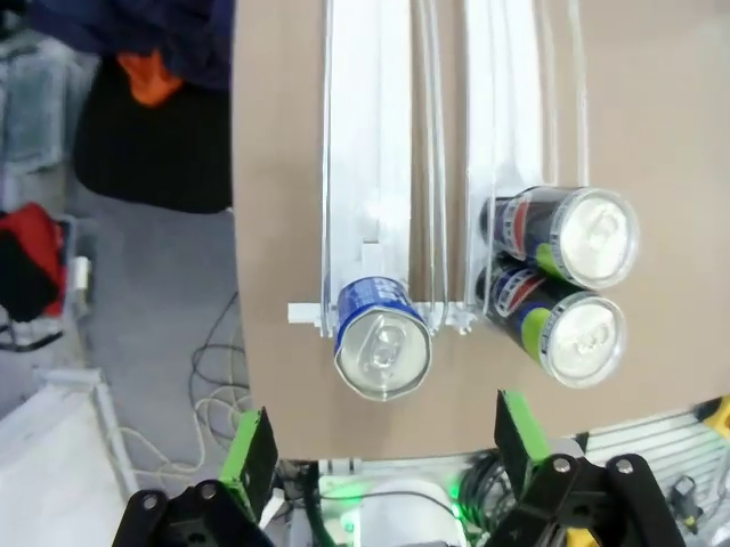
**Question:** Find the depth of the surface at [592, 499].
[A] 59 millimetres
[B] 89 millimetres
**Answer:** [B] 89 millimetres

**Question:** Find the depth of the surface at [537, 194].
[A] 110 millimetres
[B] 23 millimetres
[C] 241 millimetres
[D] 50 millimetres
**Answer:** [C] 241 millimetres

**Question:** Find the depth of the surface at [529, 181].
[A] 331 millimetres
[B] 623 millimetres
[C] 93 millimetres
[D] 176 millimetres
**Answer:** [A] 331 millimetres

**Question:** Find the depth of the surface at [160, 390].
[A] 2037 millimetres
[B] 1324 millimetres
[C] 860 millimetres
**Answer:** [B] 1324 millimetres

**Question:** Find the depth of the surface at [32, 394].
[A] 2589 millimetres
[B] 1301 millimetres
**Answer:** [B] 1301 millimetres

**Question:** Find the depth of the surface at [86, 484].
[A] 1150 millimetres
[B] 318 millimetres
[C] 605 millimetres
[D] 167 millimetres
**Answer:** [A] 1150 millimetres

